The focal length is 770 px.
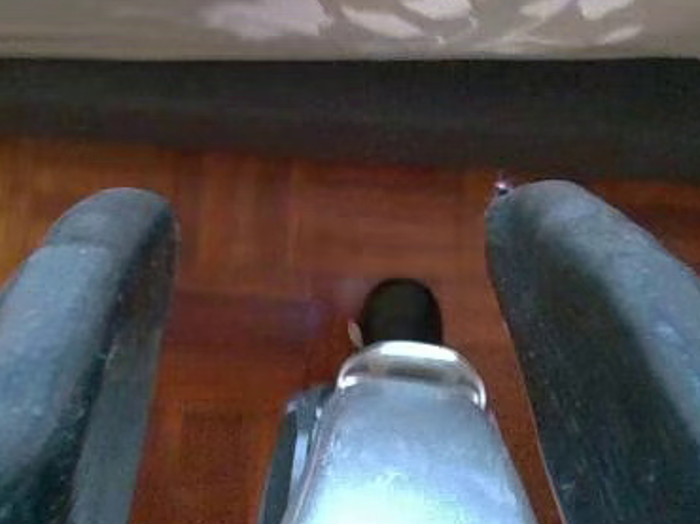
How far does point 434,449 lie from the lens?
22.8cm

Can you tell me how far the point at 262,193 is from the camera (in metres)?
0.689

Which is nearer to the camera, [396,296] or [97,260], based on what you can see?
[97,260]

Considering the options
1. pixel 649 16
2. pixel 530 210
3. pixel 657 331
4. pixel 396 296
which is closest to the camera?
pixel 657 331

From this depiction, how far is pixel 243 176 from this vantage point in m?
0.688

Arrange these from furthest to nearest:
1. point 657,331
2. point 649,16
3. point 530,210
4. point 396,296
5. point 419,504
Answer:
point 396,296 → point 649,16 → point 419,504 → point 530,210 → point 657,331

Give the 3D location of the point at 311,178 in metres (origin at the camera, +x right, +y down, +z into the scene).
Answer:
(-0.037, -0.077, 0.684)

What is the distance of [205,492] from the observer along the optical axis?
0.715m

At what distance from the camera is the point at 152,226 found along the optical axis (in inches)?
3.37

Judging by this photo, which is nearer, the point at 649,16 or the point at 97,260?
the point at 97,260

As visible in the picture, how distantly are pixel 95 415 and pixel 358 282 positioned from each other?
0.638 metres

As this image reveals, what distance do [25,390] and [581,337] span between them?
0.050 meters

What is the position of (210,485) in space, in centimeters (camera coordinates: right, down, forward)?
(-13.0, 20.5, 71.4)

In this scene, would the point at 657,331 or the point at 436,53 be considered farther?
the point at 436,53

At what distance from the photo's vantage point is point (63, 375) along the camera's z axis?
59mm

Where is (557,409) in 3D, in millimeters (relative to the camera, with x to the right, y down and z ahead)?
(22, 15, 84)

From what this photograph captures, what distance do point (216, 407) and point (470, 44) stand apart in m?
0.481

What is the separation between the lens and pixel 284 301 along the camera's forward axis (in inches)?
27.69

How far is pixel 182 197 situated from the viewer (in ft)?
2.272

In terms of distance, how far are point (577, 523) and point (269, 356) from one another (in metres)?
0.638

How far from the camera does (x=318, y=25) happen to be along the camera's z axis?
32.8cm

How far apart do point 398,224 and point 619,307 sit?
0.620m

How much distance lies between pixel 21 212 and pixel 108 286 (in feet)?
2.312
